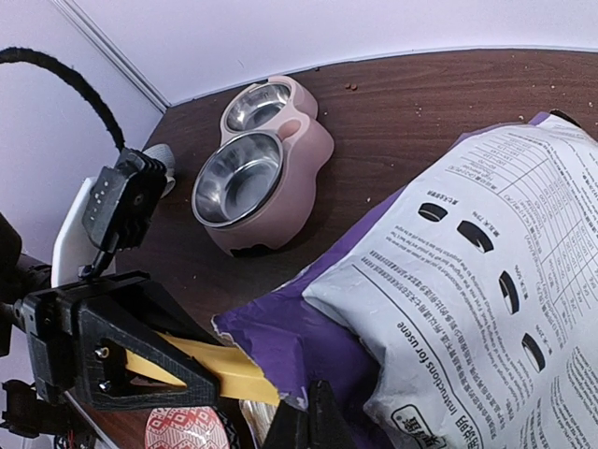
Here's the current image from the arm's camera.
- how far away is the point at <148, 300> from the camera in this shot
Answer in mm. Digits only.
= 165
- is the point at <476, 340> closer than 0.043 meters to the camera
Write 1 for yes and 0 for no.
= 0
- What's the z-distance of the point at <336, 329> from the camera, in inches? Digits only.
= 4.4
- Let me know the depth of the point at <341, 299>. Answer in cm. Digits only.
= 12.0
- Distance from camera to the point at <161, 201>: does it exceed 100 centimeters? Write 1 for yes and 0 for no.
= 0
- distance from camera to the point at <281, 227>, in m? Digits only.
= 0.363
